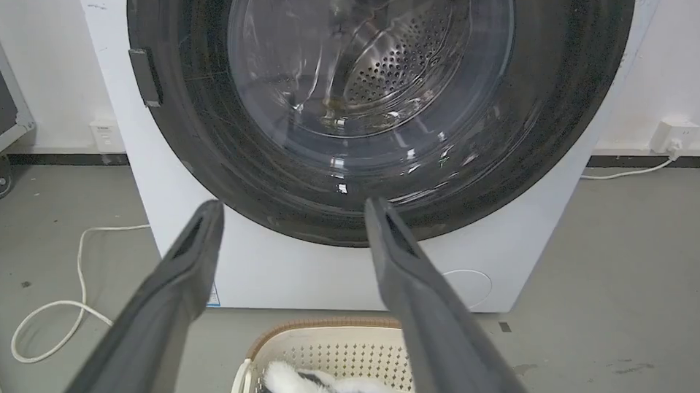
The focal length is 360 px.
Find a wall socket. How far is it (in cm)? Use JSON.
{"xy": [675, 129], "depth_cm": 96.0}
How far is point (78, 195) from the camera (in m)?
1.033
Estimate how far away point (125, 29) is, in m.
0.377
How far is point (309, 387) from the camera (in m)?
0.432
